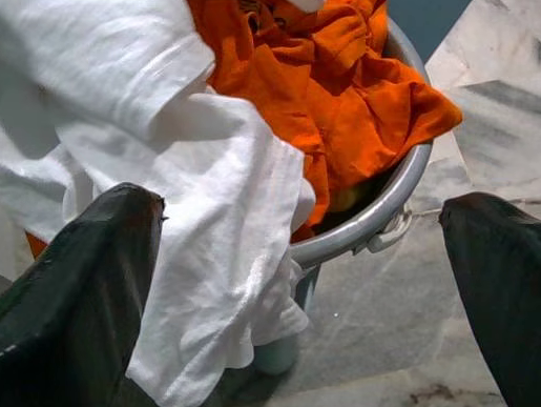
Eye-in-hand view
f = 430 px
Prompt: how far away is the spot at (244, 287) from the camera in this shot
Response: Close to 0.215 metres.

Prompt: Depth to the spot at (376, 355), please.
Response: Somewhere near 0.792 metres.

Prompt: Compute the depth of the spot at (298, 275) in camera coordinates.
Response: Estimated at 0.262 metres.

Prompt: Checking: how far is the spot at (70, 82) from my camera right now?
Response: About 0.211 metres from the camera.

